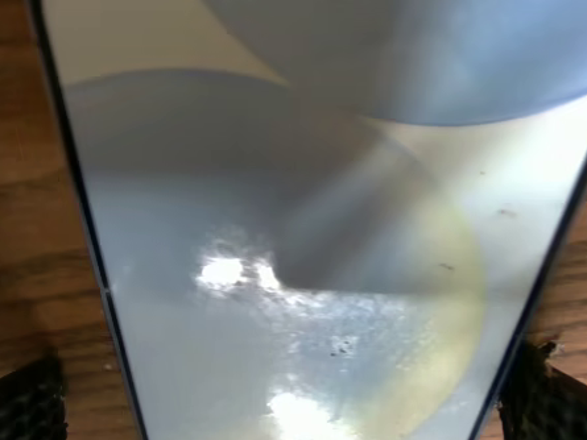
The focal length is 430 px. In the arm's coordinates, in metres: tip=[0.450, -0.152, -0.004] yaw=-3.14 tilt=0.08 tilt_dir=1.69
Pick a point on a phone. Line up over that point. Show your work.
Phone: pixel (335, 144)
Going straight down, the gripper lands at: (265, 381)
Gap right in the image: about 0.011 m
Gap up in the image: about 0.055 m
Image right, in the arm's axes = (cos(yaw), sin(yaw)) = (cos(-3.14), sin(-3.14)) = (-1.000, -0.002)
Image up, in the arm's axes = (-sin(yaw), cos(yaw)) = (0.002, -1.000)
Move = gap right * image right + gap up * image up = 0.011 * (-1.000, -0.002) + 0.055 * (0.002, -1.000) = (-0.011, -0.055) m
Target = tip + move = (0.450, -0.152) + (-0.011, -0.055) = (0.439, -0.207) m
Length of the move = sqrt((-0.011)^2 + (-0.055)^2) = 0.056 m
Lined up before moving (within 0.02 m)? 0.056 >= 0.02, so no
